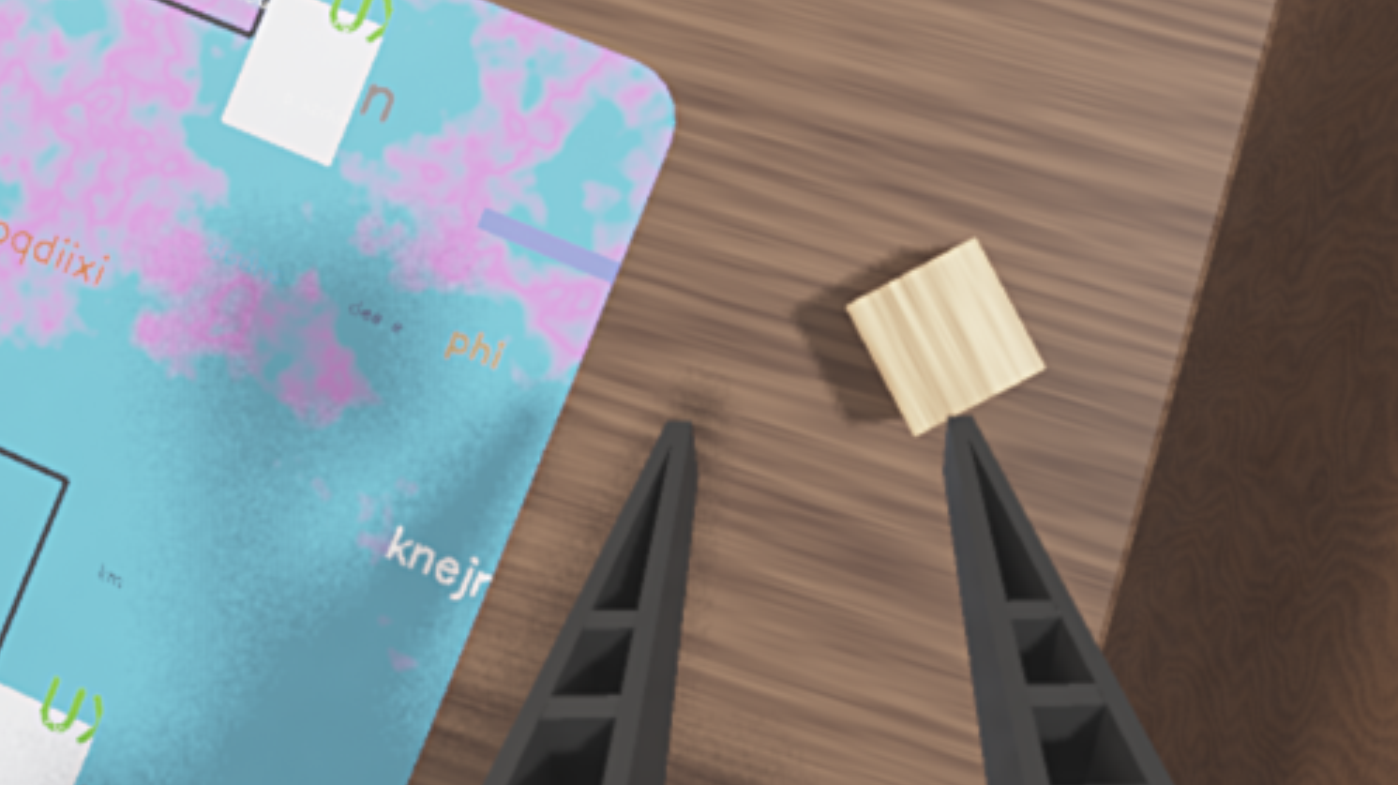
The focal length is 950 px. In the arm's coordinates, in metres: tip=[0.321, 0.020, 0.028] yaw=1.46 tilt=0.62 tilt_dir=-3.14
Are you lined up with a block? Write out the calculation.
Block: at (946, 336)
Where the gripper would land if lowered vertically: (852, 376)
Error right in the image ≈ 0.018 m
Error up in the image ≈ 0.009 m
Image right, in the arm's axes = (cos(yaw), sin(yaw)) = (cos(1.46), sin(1.46)) = (0.111, 0.994)
Image up, in the arm's axes = (-sin(yaw), cos(yaw)) = (-0.994, 0.111)
Move = error right × image right + error up × image up = 0.018 × (0.111, 0.994) + 0.009 × (-0.994, 0.111) = (-0.007, 0.019) m
New position = tip + move = (0.321, 0.020) + (-0.007, 0.019) = (0.314, 0.039) m
Distance to move = √((-0.007)² + 0.019²) = 0.02025 m
Lined up (within 0.02 m)? 0.02025 ≥ 0.02, so no
